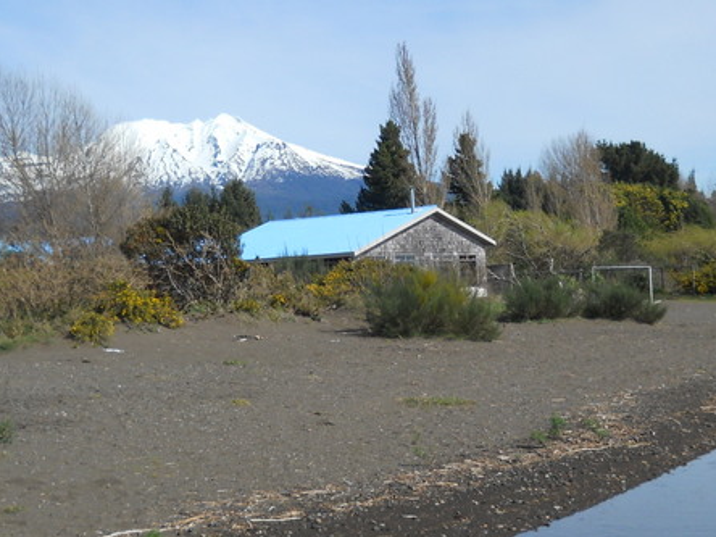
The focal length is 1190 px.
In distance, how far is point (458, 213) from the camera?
58023 millimetres

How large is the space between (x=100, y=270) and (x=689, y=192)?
59.6 meters

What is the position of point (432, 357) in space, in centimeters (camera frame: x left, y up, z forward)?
(-145, -171, 2296)

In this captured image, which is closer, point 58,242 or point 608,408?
point 608,408

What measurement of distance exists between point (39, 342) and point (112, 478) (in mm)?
10576

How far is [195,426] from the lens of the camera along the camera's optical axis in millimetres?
14172

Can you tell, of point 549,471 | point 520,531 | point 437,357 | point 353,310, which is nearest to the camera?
point 520,531

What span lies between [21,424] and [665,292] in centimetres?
4450

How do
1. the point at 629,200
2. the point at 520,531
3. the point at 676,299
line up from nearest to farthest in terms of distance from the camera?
the point at 520,531
the point at 676,299
the point at 629,200

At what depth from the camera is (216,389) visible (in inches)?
678

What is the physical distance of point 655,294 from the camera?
51485mm

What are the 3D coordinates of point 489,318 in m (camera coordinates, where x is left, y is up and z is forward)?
(-2.93, -1.12, 26.55)

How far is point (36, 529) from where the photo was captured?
31.4 feet

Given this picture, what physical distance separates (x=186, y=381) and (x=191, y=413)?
3.00 m

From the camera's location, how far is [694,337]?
31337 millimetres

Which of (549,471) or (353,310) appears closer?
(549,471)

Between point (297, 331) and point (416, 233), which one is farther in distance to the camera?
point (416, 233)

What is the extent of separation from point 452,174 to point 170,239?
3856cm

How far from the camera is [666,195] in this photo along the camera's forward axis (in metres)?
71.0

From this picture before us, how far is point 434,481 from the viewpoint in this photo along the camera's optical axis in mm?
12096

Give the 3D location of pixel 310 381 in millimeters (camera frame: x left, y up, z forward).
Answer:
(742, -1766, 18649)

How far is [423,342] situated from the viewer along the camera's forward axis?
82.4 ft

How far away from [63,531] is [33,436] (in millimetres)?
3406
